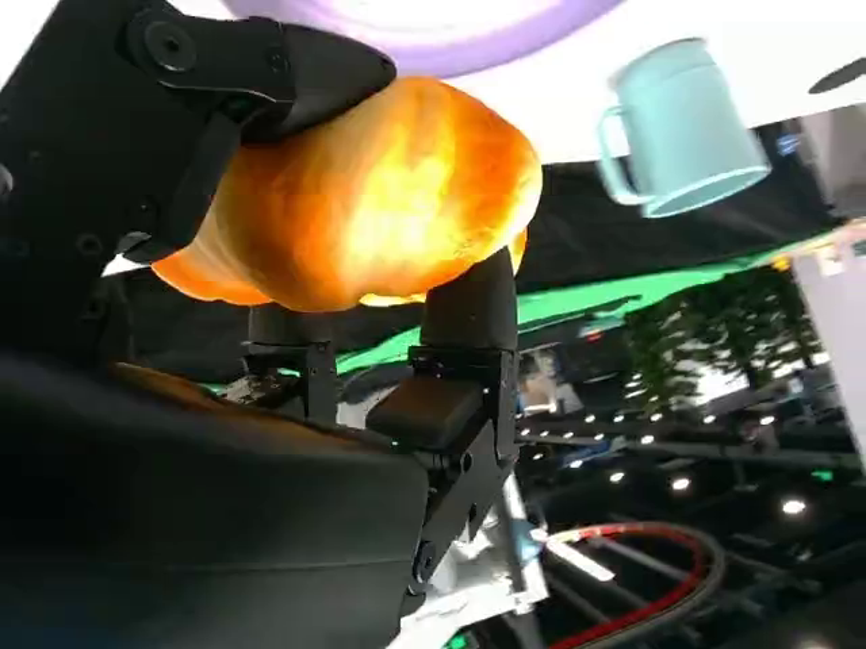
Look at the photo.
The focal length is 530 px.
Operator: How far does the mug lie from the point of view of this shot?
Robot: Approx. 33.1 cm
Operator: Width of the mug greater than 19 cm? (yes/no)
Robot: No
